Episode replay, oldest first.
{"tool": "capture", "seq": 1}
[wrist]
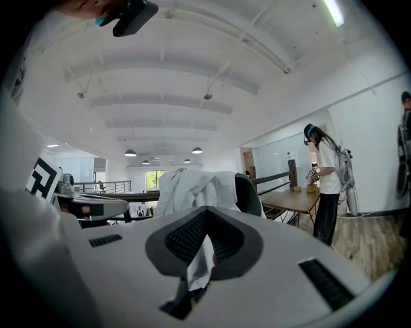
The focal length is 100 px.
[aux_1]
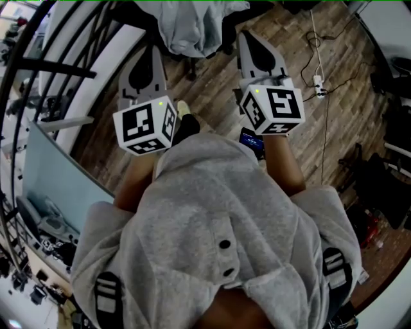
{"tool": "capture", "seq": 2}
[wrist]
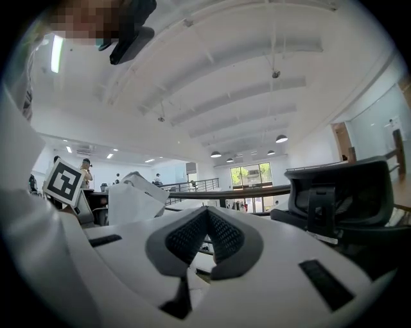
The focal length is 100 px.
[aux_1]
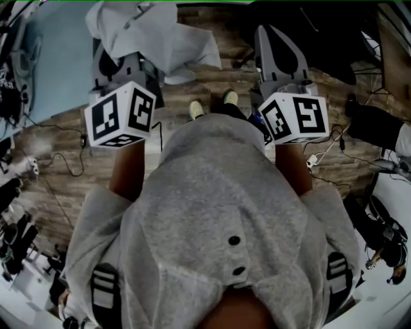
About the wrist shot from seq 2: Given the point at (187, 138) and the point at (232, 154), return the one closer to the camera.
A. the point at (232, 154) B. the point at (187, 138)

B

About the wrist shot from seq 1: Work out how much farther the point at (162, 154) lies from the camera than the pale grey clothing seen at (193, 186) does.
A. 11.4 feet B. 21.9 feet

B

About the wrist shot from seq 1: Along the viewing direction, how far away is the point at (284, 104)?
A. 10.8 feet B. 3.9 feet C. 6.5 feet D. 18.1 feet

C

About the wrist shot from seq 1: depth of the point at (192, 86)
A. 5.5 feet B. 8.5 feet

B

